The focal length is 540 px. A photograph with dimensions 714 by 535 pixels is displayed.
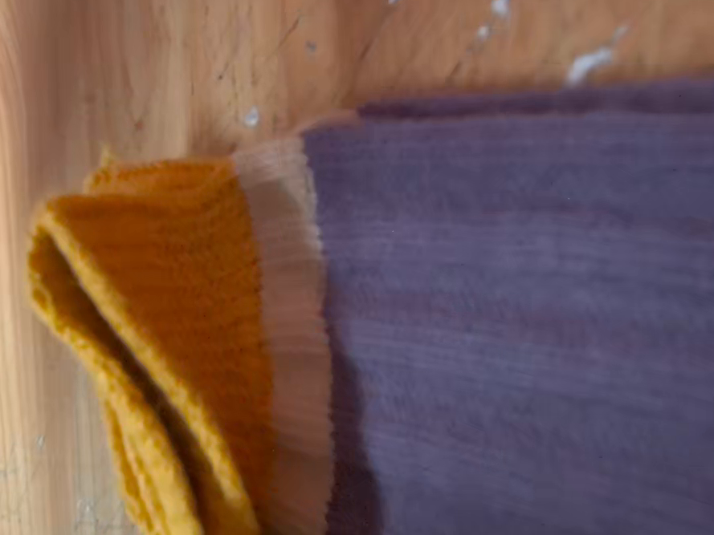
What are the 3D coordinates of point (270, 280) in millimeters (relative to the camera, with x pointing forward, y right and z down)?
(91, -15, 2)

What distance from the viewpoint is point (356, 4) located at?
0.091 metres

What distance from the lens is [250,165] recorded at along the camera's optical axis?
9.4 centimetres

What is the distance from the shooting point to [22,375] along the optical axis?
12.5 centimetres

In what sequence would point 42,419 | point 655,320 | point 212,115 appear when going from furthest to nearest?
1. point 42,419
2. point 212,115
3. point 655,320

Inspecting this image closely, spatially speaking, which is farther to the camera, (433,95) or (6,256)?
(6,256)

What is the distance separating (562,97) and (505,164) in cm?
1.1

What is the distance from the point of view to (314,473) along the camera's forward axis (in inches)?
3.45

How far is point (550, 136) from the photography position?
0.250ft

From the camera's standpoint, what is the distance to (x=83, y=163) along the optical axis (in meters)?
0.116

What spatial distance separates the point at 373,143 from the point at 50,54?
0.093 meters

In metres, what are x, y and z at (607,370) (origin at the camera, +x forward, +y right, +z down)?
(0.074, 0.028, 0.011)

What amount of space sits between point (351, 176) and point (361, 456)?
4.0 cm

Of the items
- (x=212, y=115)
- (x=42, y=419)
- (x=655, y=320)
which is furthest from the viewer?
(x=42, y=419)

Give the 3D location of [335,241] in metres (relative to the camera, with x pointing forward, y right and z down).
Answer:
(0.087, -0.004, -0.004)

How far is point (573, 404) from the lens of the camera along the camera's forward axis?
0.075 metres

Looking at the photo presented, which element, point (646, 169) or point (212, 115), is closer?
point (646, 169)

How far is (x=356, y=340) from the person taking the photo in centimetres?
8.5

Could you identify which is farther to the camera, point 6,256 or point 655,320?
point 6,256

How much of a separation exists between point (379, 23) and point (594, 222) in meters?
0.042

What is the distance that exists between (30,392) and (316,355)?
0.087 meters

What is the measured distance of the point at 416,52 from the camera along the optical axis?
0.087m

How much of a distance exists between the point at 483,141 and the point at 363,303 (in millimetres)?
27
